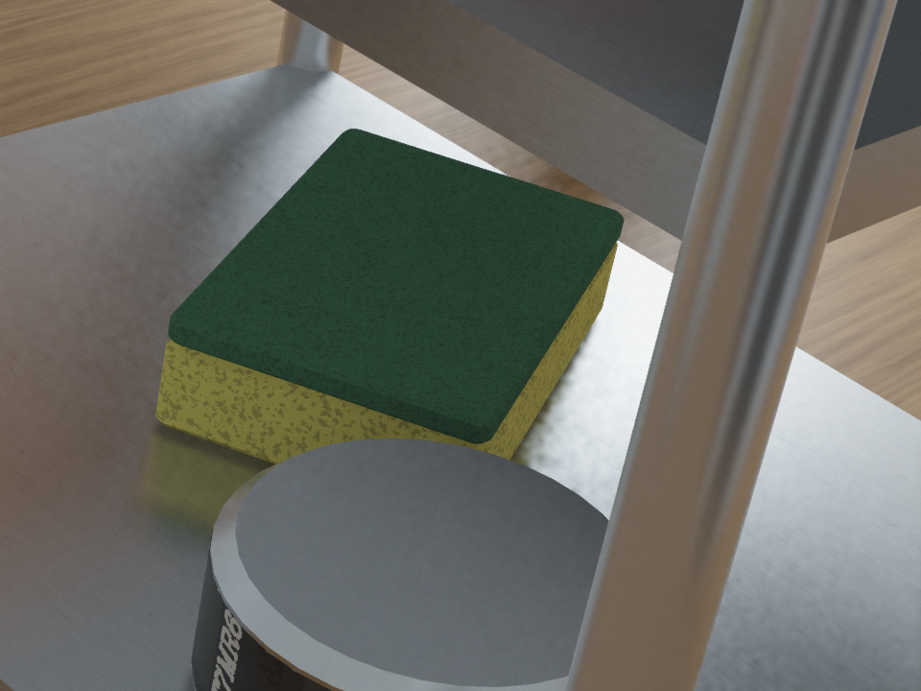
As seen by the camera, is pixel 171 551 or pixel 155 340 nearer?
pixel 171 551

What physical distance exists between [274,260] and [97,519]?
8.0cm

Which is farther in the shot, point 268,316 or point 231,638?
point 268,316

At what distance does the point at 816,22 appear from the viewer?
1.017 feet

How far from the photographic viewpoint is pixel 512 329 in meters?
0.575

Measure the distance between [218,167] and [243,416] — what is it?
0.134 m

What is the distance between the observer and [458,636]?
463 millimetres

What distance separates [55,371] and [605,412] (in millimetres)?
127

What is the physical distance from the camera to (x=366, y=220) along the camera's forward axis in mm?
606

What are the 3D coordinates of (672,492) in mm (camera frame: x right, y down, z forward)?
(28, 19, 345)

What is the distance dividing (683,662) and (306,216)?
0.262 meters

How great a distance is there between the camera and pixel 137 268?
62.3cm

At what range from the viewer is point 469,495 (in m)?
0.502

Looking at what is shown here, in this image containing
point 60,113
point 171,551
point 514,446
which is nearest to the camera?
point 171,551

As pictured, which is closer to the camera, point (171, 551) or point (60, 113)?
point (171, 551)

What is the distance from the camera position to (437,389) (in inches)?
21.56

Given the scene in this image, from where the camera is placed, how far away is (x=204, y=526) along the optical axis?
0.538 meters

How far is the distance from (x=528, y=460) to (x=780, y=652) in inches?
3.05

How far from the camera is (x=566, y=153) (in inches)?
13.90

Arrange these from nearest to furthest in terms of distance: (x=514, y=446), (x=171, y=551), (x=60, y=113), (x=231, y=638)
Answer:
(x=231, y=638) < (x=171, y=551) < (x=514, y=446) < (x=60, y=113)

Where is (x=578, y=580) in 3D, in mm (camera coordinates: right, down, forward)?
(22, 44, 485)

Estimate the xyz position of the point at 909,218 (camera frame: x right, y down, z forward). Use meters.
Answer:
(0.131, -0.037, 0.759)

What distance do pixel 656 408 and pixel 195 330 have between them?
0.225m
